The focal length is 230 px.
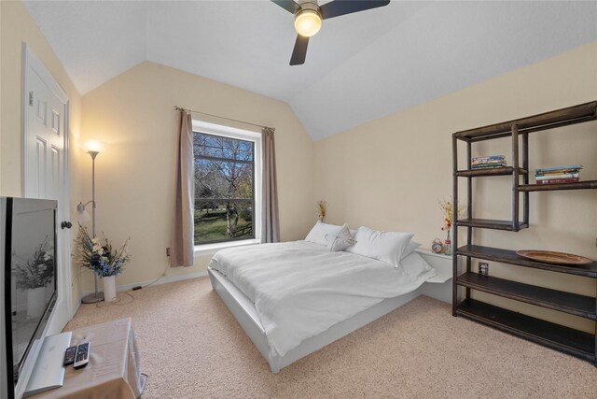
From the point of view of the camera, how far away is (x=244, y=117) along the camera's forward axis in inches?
157

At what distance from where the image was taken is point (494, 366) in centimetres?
168

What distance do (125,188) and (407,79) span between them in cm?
391

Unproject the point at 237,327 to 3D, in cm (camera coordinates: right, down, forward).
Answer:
(-58, 120, 218)

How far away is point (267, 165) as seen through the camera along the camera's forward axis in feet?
13.6

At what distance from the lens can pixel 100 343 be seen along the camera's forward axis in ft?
4.18

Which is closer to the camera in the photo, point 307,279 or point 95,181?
point 307,279

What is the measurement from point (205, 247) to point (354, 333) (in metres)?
2.73

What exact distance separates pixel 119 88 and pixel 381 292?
13.1 feet

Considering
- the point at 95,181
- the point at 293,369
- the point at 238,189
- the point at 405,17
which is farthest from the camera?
the point at 238,189

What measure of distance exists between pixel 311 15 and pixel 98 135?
2.90m

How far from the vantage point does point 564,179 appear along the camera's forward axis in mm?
1867

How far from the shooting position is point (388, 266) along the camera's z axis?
2475 mm

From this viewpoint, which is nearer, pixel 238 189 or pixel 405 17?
pixel 405 17

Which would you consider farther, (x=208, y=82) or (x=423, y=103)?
(x=208, y=82)

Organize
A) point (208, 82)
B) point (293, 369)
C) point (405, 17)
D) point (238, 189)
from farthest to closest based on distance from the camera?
1. point (238, 189)
2. point (208, 82)
3. point (405, 17)
4. point (293, 369)

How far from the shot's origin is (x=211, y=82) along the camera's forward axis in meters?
3.66

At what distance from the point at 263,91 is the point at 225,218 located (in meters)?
2.37

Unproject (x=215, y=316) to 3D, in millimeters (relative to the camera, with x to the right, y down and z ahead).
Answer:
(-852, 1204, 2389)

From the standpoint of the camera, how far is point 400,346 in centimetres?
191

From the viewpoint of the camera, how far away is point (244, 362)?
1.75 m

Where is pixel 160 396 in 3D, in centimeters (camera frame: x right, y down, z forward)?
(-87, 124, 146)

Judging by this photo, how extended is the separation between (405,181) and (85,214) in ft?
13.0
